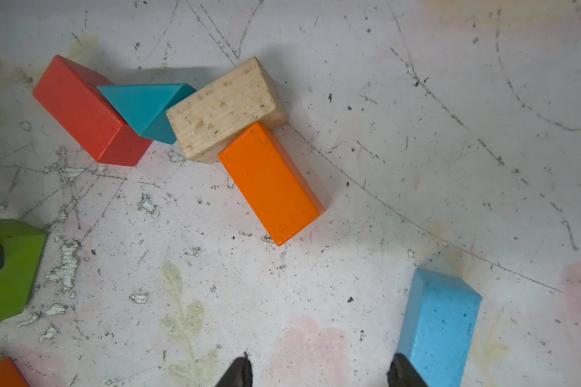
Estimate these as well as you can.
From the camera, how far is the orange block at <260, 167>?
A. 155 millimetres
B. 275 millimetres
A
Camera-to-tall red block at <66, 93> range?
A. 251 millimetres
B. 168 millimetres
B
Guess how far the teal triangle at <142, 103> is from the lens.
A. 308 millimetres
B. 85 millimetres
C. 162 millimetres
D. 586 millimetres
C
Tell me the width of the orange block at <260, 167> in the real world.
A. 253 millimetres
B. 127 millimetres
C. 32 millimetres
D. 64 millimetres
C
